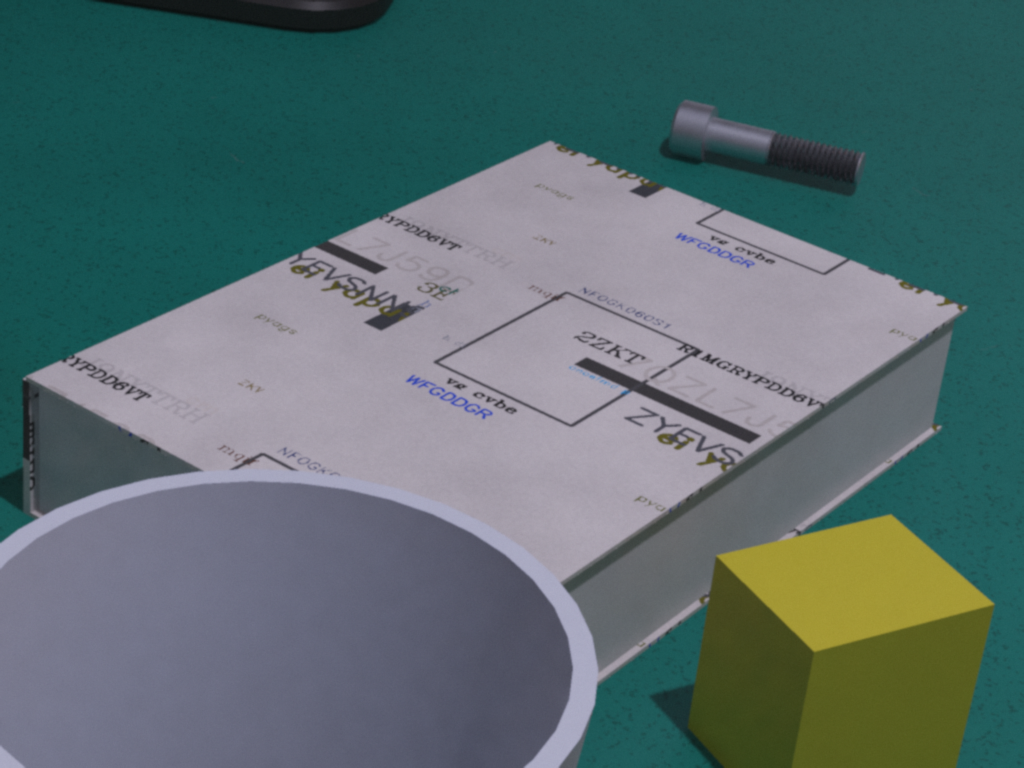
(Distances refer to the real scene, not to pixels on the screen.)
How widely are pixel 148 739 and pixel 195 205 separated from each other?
30.6 centimetres

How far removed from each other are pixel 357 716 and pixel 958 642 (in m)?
0.14

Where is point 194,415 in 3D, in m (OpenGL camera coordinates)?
(-0.061, -0.006, -0.455)

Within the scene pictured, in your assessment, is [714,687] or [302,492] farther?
[714,687]

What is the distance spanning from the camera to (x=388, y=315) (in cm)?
49.8

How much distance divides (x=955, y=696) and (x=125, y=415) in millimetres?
164

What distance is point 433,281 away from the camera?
1.684 ft

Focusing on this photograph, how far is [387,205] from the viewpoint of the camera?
0.62 m

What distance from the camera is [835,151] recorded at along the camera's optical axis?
650 mm

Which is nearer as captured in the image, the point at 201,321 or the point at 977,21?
the point at 201,321

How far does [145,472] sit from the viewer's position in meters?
0.45

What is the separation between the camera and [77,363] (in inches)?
18.43

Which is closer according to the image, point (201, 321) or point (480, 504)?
point (480, 504)

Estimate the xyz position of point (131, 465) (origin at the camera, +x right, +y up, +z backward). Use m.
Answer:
(-0.073, -0.016, -0.454)

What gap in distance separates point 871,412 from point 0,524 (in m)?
0.18

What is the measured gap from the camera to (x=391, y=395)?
18.46 inches

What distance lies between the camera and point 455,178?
0.64 meters
